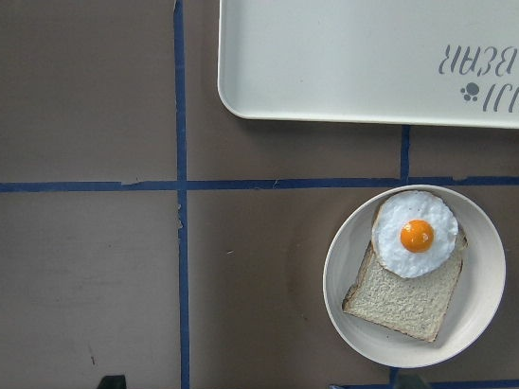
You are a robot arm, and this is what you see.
Q: Suppose the robot wants the plate at x=477, y=293 to leave its view as fast as possible. Should it rotate the camera right or left?
A: Left
Q: Say the plate at x=477, y=293 is blown rightward. Does it drift toward the edge or the middle of the image?
A: The edge
